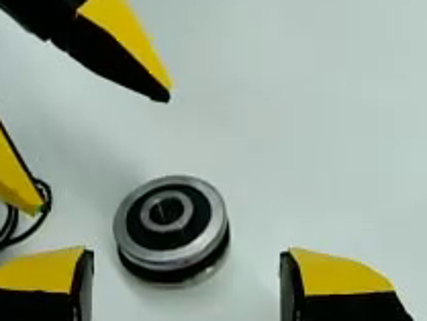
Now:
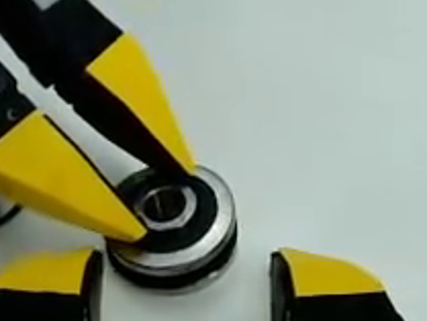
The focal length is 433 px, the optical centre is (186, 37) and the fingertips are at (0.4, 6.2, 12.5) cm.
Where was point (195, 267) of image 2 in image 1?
[190, 263]
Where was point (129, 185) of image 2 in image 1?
[139, 193]
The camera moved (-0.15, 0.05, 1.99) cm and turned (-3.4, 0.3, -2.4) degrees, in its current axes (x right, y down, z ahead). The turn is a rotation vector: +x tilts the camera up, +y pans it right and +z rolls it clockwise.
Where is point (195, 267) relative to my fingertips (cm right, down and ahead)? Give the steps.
In image 1: (190, 263)
Lens distortion: noticeable, but triangulation still works here
Corrected for the turn = (190, 263) rotated by (3.4, -0.3, 2.4) degrees = (179, 231)
Parallax in y = 231 - 267 = -36 px
Pixels from centre = 231 - 37 = 194 px
Depth = (focal length * move down - pixels from centre * move ahead) / parallax = (433 * 0.05 - 194 * 1.99) / (-36) = (21.65 - 386.06) / (-36) = -364.41 / (-36) = 10.1 cm
Right of the camera ≈ 0.2 cm
Down from the camera ≈ 6.0 cm
From the fingertips = (right, down, depth) - fingertips = (0.2, 6.0, 10.1) - (0.4, 6.2, 12.5) = (-0.2, -0.2, -2.4) cm
Between the fingers? yes
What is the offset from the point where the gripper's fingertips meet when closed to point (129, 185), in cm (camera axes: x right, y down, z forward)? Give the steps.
In image 1: (139, 193)
Lens distortion: too large to triangulate
Depth ≈ 13.3 cm
Right of the camera ≈ -1.8 cm
Down from the camera ≈ 4.7 cm
From the fingertips = (right, down, depth) - fingertips = (-1.8, 4.7, 13.3) - (0.4, 6.2, 12.5) = (-2.2, -1.5, 0.8) cm
Between the fingers? maybe
